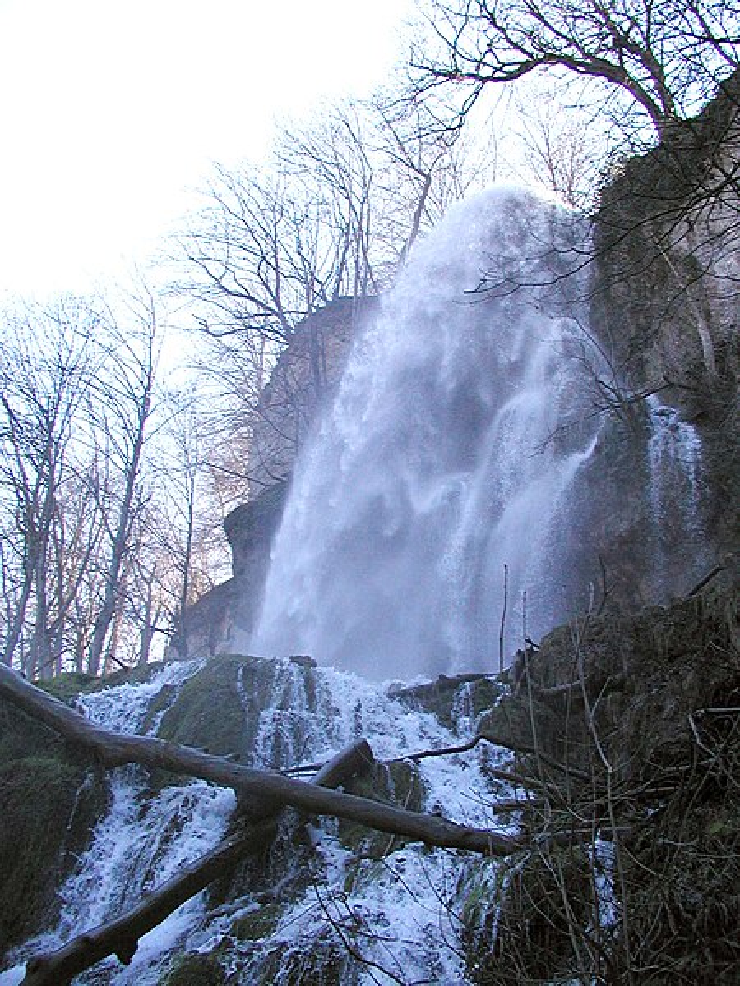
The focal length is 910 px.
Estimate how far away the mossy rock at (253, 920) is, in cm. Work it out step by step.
Opposite edges: (231, 935), (281, 910)
Actual span ≈ 31.2 cm
Span in the image = √((281 − 231)² + (935 − 910)²) = 56 px
Depth = focal length × actual span / span in the image = 910 × 31.2 / 56 = 507.0 cm
